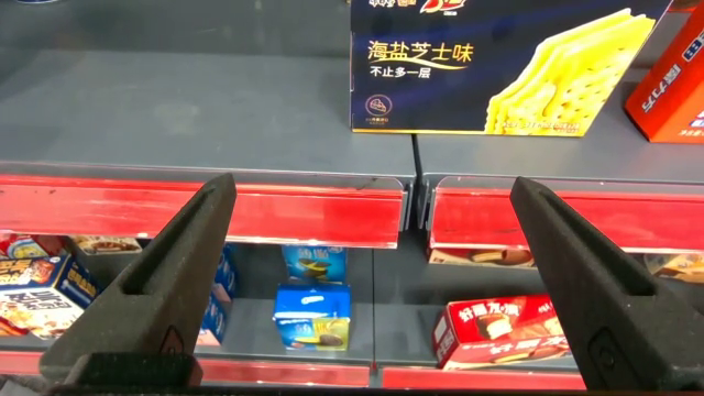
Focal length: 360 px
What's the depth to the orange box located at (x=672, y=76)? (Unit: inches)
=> The camera is 8.9 inches from the orange box located at (x=672, y=76).
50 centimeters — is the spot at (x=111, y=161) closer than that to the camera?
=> Yes
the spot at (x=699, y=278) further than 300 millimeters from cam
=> Yes
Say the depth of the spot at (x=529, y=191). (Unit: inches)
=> 4.4 inches, roughly.
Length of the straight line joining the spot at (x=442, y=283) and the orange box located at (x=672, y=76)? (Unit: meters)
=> Roughly 0.438 meters.
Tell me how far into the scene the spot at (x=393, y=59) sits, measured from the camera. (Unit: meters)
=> Approximately 0.210 meters.
